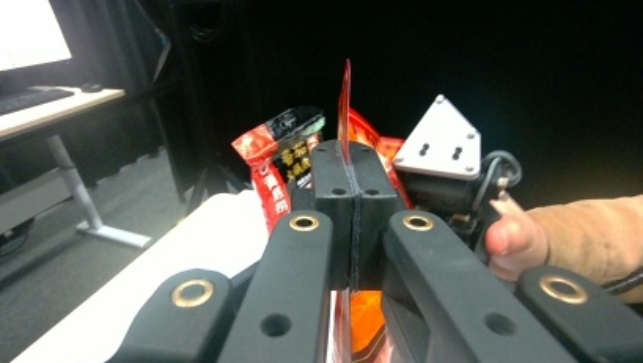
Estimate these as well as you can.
Measured in 3D, the distance from pixel (282,190) to pixel (187,157) is 1.2 meters.
The distance from the camera to pixel (282,190) is 0.5 meters.
From where the picture was taken, pixel (87,258) is about 1.6 meters away.
The scene depth at pixel (62,128) is 1.1 meters.
The distance between the lens and pixel (88,236) is 1.8 meters.
Looking through the camera, pixel (187,157) is about 1.6 meters away.
Pixel (62,128) lies at a distance from pixel (87,258) of about 0.8 meters.
Of pixel (428,156) and pixel (128,223), the camera is closer to pixel (428,156).
